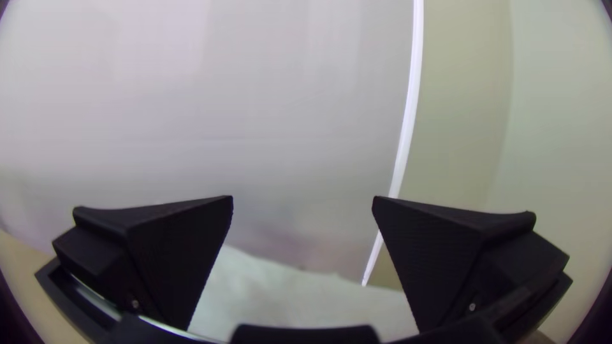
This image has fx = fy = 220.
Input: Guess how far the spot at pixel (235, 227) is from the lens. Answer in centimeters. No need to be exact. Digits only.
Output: 38
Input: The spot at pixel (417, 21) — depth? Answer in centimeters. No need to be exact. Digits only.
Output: 39
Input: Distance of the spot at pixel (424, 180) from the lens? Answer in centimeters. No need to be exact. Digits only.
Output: 44
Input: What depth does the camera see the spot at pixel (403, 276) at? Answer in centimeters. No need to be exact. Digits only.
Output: 7
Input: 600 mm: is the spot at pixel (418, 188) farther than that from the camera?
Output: no
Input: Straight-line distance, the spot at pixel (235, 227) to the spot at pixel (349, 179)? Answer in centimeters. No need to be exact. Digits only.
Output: 25
